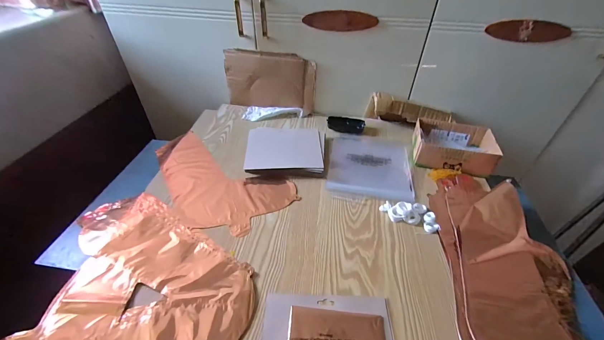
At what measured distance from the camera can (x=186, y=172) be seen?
677 millimetres

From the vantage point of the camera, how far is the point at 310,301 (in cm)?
44.3

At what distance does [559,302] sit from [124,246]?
0.791m

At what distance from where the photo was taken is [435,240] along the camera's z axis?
53.8cm

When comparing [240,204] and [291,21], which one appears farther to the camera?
[291,21]

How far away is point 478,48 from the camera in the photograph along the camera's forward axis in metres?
0.971

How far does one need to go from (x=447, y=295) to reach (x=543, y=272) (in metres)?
0.202

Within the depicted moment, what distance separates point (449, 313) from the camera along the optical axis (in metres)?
0.434

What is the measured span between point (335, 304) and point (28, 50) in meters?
1.182

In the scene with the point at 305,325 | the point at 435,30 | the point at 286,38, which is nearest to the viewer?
the point at 305,325

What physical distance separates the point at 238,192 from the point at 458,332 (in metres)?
0.481

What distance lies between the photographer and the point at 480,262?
498 mm

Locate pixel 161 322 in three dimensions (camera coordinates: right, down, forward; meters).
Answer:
(-0.216, 0.235, 0.417)

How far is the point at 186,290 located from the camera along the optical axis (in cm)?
45.2

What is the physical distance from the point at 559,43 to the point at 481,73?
234 mm

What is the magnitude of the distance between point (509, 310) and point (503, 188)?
243 mm

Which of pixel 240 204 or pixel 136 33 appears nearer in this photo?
pixel 240 204

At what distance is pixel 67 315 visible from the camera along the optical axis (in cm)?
41.6

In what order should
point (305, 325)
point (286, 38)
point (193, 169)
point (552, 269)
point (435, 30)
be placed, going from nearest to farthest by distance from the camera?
1. point (305, 325)
2. point (552, 269)
3. point (193, 169)
4. point (286, 38)
5. point (435, 30)

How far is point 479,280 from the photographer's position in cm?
47.8

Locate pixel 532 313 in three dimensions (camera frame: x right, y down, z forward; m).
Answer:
(0.368, 0.229, 0.434)

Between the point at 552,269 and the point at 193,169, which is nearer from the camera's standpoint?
the point at 552,269

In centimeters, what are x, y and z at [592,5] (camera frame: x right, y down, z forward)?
(94.2, -53.3, 87.9)
